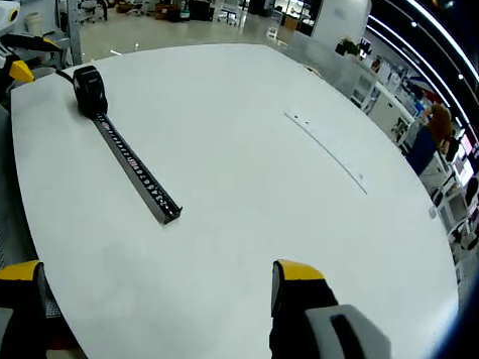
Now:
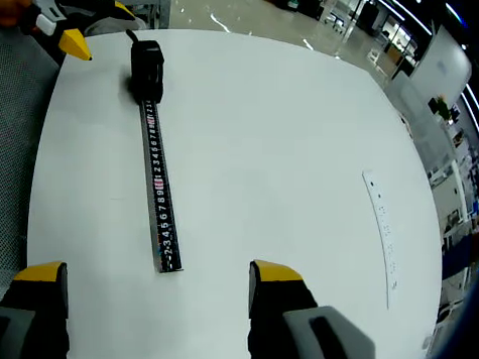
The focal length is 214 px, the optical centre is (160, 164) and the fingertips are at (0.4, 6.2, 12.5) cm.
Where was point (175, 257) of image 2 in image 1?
[171, 204]
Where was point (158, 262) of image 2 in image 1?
[161, 216]
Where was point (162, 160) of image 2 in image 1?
[128, 148]
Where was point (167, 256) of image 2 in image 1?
[164, 206]
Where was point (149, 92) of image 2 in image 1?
[96, 107]
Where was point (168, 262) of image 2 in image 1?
[167, 210]
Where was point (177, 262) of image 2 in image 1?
[174, 206]
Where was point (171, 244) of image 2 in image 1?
[163, 197]
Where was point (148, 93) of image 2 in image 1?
[95, 108]
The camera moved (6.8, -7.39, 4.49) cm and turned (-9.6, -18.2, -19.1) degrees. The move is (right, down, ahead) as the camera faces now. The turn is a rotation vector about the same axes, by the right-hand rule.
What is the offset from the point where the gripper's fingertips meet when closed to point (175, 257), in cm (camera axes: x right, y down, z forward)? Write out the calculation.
Same point in image 1: (171, 204)
Lens distortion: too large to triangulate
Depth: about 20.8 cm
Right of the camera: about 1.6 cm
Down from the camera: about 9.7 cm
Offset = (right, down, depth) - fingertips = (1.6, 9.7, 20.8) - (0.4, 6.2, 12.5) = (1.2, 3.5, 8.3) cm
Between the fingers? no
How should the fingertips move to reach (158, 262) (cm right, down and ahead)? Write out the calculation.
Same point in image 1: (161, 216)
Lens distortion: too large to triangulate
Depth: about 20.9 cm
Right of the camera: about -0.2 cm
Down from the camera: about 10.4 cm
Offset = (right, down, depth) - fingertips = (-0.2, 10.4, 20.9) - (0.4, 6.2, 12.5) = (-0.6, 4.2, 8.4) cm
Between the fingers? no
